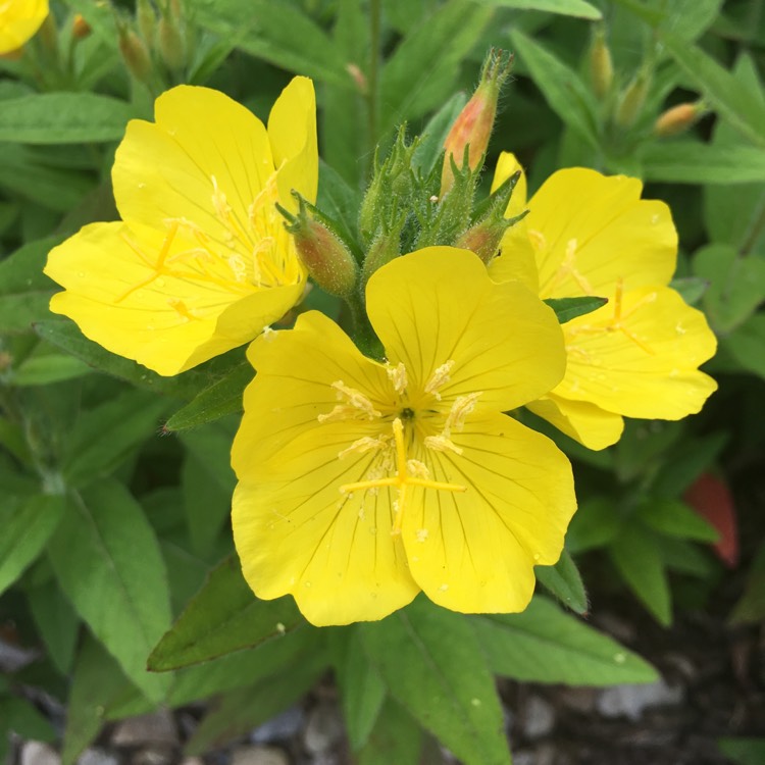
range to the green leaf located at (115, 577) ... 20.6 cm
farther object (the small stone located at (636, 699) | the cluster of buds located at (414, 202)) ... the small stone
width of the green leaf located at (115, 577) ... 1.6 cm
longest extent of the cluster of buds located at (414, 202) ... 3.6 cm
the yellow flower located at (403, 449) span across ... 4.5 cm
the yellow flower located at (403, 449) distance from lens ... 15.3 cm
